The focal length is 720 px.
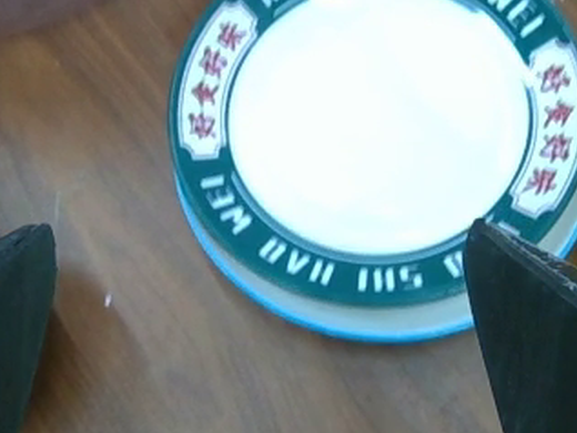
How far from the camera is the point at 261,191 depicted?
13.80 inches

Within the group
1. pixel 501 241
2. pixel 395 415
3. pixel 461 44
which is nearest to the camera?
pixel 501 241

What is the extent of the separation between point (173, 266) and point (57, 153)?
0.097 meters

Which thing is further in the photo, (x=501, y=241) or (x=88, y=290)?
(x=88, y=290)

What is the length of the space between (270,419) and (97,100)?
199mm

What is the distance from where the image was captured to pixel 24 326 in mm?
131

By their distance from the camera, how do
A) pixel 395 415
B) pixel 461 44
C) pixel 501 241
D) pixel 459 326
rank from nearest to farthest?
pixel 501 241
pixel 459 326
pixel 395 415
pixel 461 44

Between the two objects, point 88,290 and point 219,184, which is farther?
point 88,290

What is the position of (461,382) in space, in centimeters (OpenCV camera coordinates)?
(8.0, 7.7, 34.3)

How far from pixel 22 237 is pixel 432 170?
0.827 feet

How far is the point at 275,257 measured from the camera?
1.080 ft

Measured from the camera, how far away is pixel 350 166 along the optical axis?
0.358 meters

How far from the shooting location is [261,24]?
0.375 m

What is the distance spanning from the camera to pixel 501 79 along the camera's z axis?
357 millimetres

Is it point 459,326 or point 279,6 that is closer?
point 459,326

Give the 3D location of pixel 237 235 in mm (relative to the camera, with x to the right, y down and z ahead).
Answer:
(-24, 8, 333)

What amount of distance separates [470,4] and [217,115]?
142 millimetres

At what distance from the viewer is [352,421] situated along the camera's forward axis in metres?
0.344

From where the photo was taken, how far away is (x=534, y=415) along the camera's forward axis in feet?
0.379

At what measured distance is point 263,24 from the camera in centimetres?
37.5

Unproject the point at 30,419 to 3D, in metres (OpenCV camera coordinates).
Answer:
(-0.129, 0.101, 0.361)

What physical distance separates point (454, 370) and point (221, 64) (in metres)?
0.189

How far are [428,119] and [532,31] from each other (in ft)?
0.215
